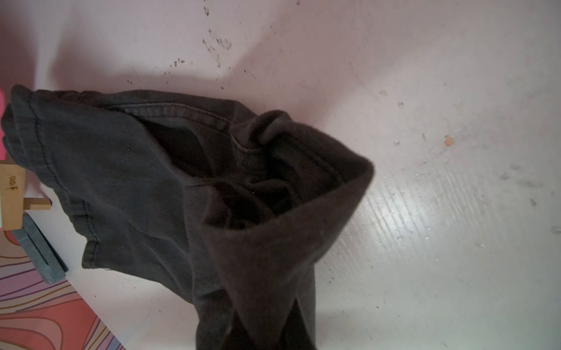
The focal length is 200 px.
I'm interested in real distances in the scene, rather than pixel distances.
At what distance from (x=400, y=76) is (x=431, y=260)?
0.421 ft

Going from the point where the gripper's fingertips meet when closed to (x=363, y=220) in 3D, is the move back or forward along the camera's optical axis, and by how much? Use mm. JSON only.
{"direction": "forward", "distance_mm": 63}

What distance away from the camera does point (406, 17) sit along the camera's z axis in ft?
0.35

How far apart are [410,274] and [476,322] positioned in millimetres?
59

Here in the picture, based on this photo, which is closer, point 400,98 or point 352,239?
point 400,98

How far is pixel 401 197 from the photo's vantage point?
0.464 ft

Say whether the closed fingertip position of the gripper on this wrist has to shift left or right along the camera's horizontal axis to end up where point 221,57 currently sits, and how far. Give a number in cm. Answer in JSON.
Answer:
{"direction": "left", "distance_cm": 4.2}

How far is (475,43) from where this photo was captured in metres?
0.10

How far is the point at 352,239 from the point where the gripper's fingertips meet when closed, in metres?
0.10

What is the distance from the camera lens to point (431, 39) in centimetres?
10.7

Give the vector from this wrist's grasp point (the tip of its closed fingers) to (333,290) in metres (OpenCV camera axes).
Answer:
(0.057, 0.057, 0.100)

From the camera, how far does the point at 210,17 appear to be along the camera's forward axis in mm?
145

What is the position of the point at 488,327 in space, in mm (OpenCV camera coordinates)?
(166, 111, 153)

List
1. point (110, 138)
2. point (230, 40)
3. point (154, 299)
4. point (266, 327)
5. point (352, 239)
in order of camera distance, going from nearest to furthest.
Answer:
point (266, 327)
point (230, 40)
point (352, 239)
point (110, 138)
point (154, 299)

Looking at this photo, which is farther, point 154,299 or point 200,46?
point 154,299

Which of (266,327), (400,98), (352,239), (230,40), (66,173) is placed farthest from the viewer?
(66,173)

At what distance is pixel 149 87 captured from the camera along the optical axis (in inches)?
7.35

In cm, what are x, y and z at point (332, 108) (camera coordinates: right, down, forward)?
(4.0, -4.3, 13.7)

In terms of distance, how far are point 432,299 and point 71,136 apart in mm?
362

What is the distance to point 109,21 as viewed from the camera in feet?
0.58

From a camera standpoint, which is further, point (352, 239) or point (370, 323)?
point (370, 323)

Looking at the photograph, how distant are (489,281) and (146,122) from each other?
0.972 ft

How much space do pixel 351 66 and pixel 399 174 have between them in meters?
0.08

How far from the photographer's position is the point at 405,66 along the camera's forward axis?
11.5cm

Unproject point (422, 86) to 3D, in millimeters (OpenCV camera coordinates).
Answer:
(87, -49, 115)

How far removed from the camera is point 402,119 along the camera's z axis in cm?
12.5

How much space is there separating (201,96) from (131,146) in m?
0.09
